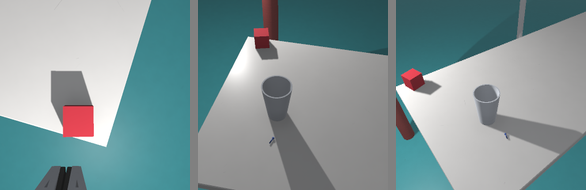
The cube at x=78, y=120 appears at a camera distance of 37.3 cm.
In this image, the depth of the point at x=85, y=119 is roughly 37.3 cm.
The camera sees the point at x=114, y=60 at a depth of 42.3 cm.
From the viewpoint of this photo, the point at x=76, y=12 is 42.0 cm away.
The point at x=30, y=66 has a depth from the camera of 41.6 cm.
